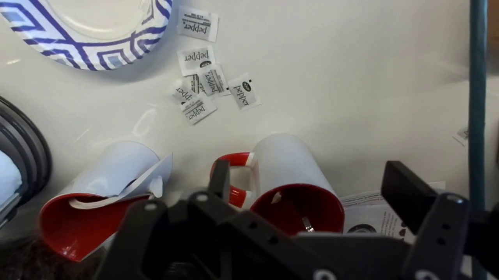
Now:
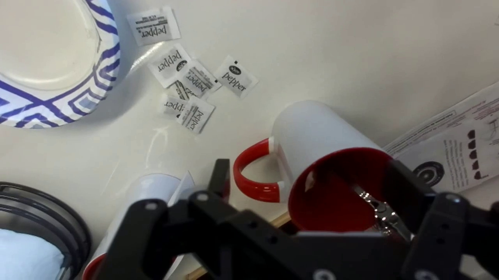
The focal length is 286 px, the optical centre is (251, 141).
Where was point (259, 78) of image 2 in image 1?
[263, 101]
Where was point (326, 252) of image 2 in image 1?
on the gripper
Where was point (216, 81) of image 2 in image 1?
[227, 88]
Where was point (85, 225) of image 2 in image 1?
[50, 161]
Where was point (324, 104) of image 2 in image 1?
[305, 144]
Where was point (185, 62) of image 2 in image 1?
[210, 63]
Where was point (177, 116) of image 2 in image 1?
[182, 103]
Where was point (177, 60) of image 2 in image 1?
[204, 58]
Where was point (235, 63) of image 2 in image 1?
[249, 81]
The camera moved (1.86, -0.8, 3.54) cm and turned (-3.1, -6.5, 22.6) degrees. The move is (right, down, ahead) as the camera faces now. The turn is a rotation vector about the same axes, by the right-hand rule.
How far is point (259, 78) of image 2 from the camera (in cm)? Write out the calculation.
Match in image 1: (263, 101)
Lens distortion: small
Without the rotation = (263, 101) rotated by (3.1, 6.5, -22.6) degrees = (275, 77)
Disparity in x = 275 − 259 = 16 px
Pixels from centre = 275 − 251 = 24 px
Depth = (focal length × move right − pixels from centre × move ahead) ÷ disparity = (286 × 1.86 − 24 × 3.54) ÷ 16 = (531.96 − 84.96) ÷ 16 = 447 ÷ 16 = 27.9 cm
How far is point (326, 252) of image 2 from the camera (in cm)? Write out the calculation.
Match in image 1: it moves with the camera, so can't triangulate
Estimated depth ≈ 8.7 cm
